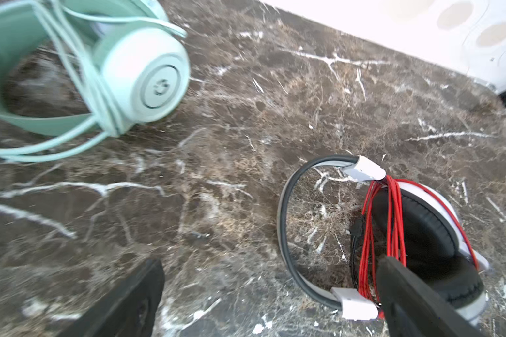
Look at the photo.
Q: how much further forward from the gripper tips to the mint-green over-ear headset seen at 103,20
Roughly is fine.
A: Approximately 19 cm.
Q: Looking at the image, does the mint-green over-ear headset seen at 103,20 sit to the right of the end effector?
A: No
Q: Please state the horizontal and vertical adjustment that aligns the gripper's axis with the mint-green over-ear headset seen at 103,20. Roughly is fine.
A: Left: 16 cm, up: 10 cm.
